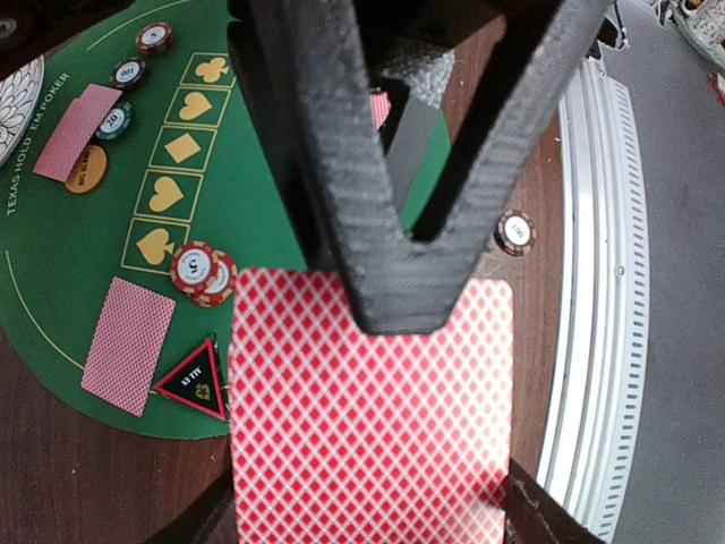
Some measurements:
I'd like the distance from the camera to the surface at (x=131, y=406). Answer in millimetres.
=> I'd say 252mm.
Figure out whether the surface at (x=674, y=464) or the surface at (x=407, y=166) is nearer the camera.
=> The surface at (x=407, y=166) is nearer.
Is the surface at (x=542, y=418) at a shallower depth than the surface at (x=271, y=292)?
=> no
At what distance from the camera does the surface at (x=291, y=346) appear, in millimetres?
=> Around 76mm.
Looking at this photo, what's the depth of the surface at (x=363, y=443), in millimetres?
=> I'd estimate 75mm.
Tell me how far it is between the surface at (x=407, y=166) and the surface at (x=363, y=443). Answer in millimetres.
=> Somewhere around 74mm.
